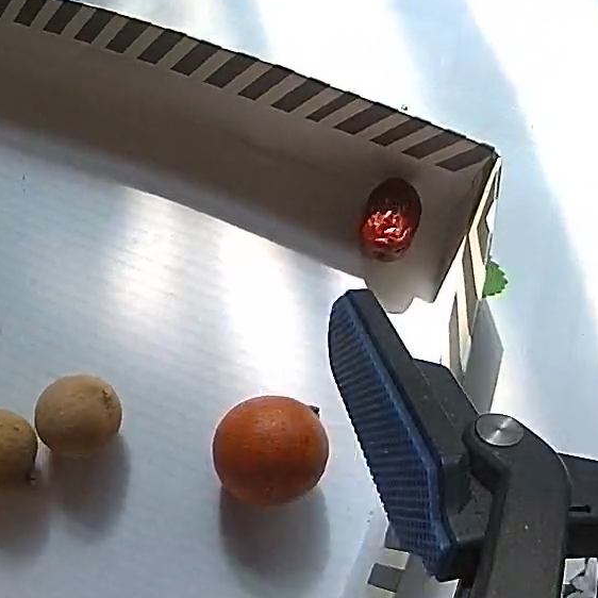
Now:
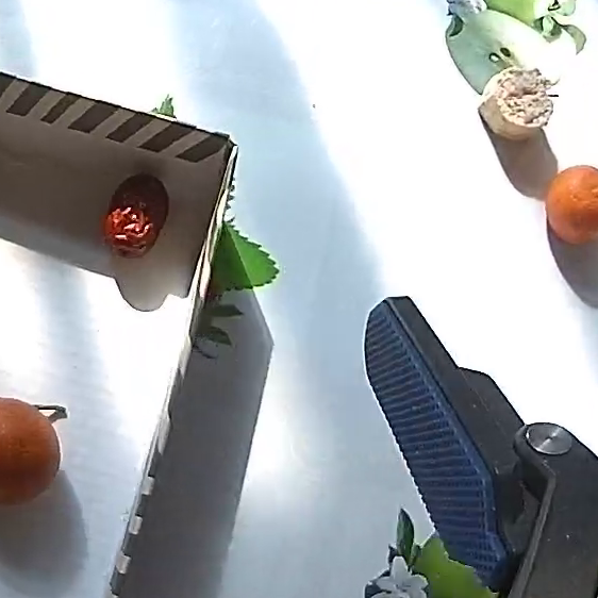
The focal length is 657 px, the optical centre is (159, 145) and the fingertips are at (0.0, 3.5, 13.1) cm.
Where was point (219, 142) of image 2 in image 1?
[484, 152]
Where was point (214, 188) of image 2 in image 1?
[470, 198]
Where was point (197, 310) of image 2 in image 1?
[455, 317]
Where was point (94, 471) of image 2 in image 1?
[341, 472]
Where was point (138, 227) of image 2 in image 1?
[398, 231]
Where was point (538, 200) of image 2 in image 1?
out of view
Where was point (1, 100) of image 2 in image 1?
[269, 93]
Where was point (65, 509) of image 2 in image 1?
[316, 510]
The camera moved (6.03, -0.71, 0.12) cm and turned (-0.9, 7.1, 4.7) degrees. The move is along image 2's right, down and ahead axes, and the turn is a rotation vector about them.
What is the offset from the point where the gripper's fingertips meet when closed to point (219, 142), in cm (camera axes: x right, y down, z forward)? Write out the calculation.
Match in image 1: (484, 152)
Lens distortion: too large to triangulate
Depth by eye ≈ 20.2 cm
Right of the camera = (x − centre x) × depth / focal length = (219 − 159) × 20.2 / 657 = 1.8 cm
Down from the camera = (y − centre y) × depth / focal length = (142 − 145) × 20.2 / 657 = -0.1 cm
From the fingertips = (right, down, depth) − fingertips = (1.8, -0.1, 20.2) − (0.0, 3.5, 13.1) = (1.8, -3.6, 7.1) cm
Between the fingers? no
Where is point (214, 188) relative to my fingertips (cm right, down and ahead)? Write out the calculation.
Match in image 1: (470, 198)
Lens distortion: too large to triangulate
Depth by eye ≈ 21.7 cm
Right of the camera = (x − centre x) × depth / focal length = (214 − 159) × 21.7 / 657 = 1.8 cm
Down from the camera = (y − centre y) × depth / focal length = (188 − 145) × 21.7 / 657 = 1.4 cm
From the fingertips = (right, down, depth) − fingertips = (1.8, 1.4, 21.7) − (0.0, 3.5, 13.1) = (1.8, -2.1, 8.6) cm
Between the fingers? no
